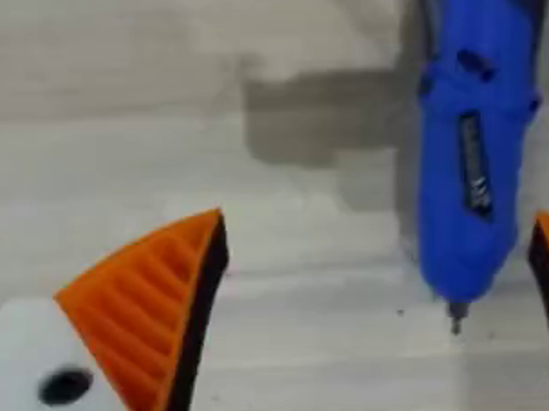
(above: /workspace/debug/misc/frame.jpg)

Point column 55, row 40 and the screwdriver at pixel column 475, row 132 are 197 millimetres apart.
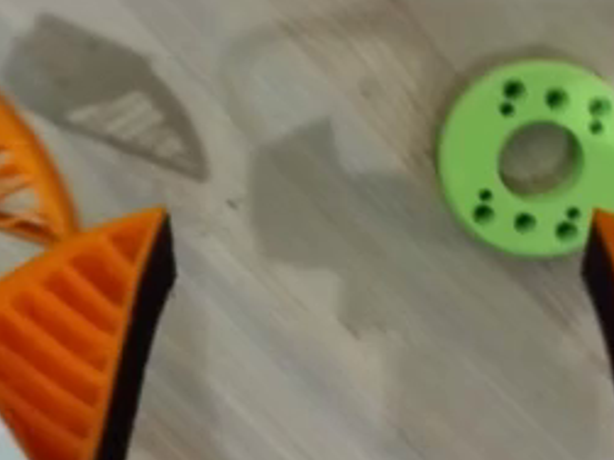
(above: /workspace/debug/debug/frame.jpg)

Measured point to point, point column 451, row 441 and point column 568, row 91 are 182 millimetres apart.
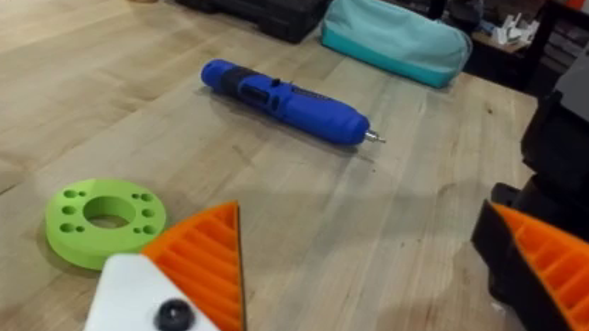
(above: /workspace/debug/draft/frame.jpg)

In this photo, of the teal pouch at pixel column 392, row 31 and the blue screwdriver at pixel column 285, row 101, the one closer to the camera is the blue screwdriver.
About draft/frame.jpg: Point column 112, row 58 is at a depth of 636 millimetres.
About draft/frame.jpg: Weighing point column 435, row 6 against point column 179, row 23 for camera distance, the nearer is point column 179, row 23.
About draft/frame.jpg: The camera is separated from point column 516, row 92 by 934 millimetres.
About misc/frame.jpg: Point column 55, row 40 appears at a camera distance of 322 millimetres.
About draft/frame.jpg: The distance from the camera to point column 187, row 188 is 452 millimetres.
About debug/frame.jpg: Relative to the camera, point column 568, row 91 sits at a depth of 383 millimetres.
